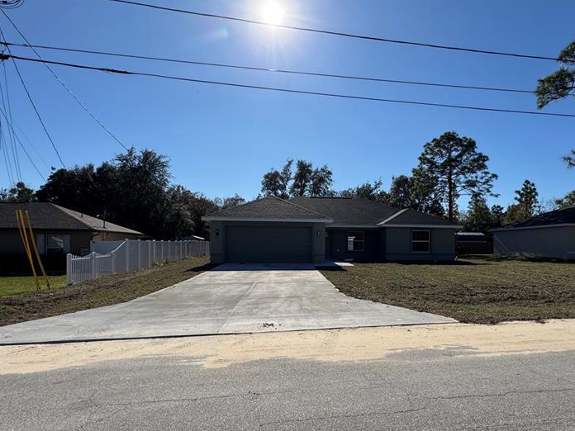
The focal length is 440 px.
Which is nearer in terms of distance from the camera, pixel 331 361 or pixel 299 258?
pixel 331 361

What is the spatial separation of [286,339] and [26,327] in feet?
16.4

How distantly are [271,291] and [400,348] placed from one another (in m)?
7.33

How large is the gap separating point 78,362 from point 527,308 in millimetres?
9128

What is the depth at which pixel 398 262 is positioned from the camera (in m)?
25.5

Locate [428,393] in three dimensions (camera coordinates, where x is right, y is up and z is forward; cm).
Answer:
(142, -180, 426)

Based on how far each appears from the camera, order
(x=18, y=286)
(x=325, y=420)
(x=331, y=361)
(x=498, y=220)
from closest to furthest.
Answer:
(x=325, y=420)
(x=331, y=361)
(x=18, y=286)
(x=498, y=220)

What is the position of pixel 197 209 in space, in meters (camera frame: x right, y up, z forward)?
(-10.96, 0.61, 56.65)

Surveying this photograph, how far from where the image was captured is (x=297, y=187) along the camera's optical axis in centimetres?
5978

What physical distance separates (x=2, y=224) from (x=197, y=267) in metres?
11.6

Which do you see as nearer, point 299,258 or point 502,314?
point 502,314

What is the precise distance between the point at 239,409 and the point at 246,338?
3.25 m

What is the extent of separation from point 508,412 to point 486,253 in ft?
133

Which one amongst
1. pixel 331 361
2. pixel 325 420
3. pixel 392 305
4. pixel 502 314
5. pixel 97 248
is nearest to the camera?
pixel 325 420

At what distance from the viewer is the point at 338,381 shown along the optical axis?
4.75 m

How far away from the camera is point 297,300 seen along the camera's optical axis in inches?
452

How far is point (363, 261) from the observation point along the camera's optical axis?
2687cm

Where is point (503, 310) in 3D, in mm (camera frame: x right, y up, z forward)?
(4837, -2137, 9429)

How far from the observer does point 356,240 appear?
28.5 meters

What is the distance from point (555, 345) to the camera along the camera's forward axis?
618 cm

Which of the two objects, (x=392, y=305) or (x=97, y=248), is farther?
(x=97, y=248)

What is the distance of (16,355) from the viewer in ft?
21.3

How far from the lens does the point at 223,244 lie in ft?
78.1
